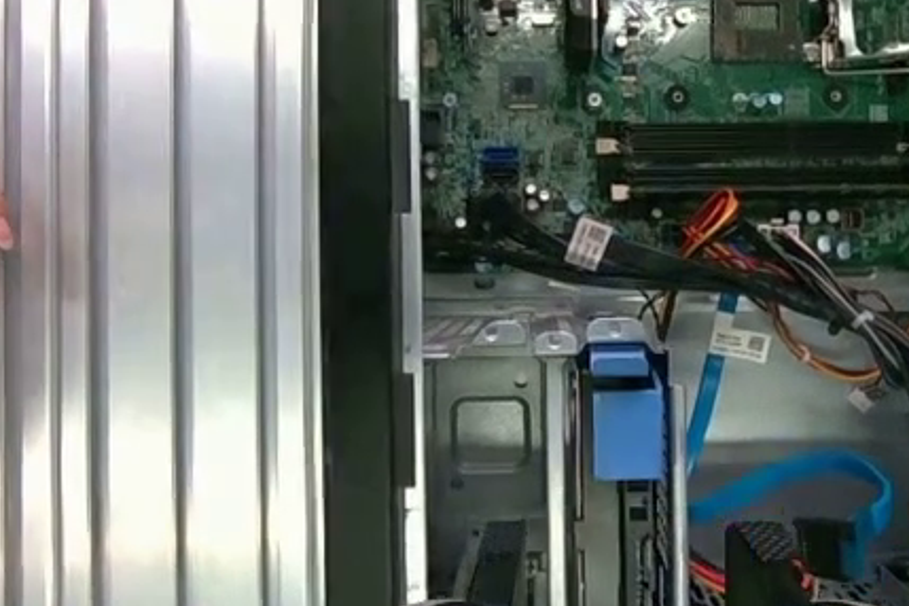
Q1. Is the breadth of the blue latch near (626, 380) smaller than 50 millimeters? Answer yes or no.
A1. yes

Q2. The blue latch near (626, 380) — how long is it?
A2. 40 millimeters

